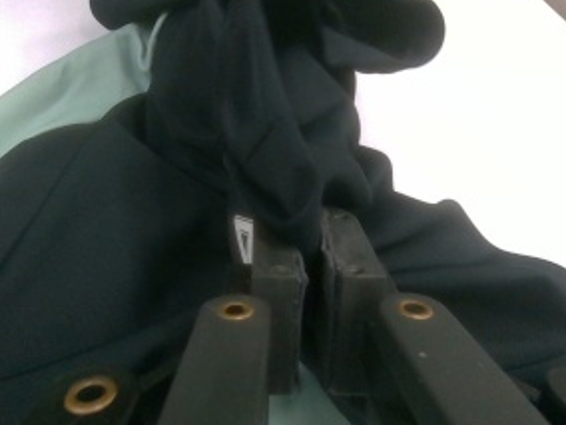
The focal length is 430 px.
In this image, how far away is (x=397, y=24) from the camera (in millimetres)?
128

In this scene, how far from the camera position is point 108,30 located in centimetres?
27.4

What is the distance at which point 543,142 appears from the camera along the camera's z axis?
0.304m

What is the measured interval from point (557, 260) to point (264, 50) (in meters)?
0.225

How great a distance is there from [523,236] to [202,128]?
19.4 cm

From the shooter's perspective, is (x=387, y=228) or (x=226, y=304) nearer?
(x=226, y=304)

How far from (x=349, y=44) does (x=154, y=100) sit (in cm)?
10.5

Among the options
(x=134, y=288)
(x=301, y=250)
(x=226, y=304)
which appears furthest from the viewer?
(x=134, y=288)

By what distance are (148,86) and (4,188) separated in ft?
0.317

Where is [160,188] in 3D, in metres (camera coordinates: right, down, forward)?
(-0.053, -0.010, 0.184)

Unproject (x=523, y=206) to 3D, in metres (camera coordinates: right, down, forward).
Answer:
(0.145, -0.004, 0.268)

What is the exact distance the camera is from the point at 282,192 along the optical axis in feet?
0.332

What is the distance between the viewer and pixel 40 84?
0.217 meters

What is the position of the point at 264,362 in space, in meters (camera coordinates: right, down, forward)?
(-0.003, 0.020, 0.058)

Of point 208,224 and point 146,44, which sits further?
point 146,44

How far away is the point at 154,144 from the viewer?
196 mm

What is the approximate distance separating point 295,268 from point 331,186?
4.8cm

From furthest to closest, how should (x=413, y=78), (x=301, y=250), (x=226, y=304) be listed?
1. (x=413, y=78)
2. (x=301, y=250)
3. (x=226, y=304)

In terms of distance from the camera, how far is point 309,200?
0.099 meters

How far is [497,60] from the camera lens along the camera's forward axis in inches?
13.64

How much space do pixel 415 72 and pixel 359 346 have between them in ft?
0.917

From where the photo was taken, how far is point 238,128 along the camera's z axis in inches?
4.31

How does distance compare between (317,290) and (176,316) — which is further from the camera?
(176,316)
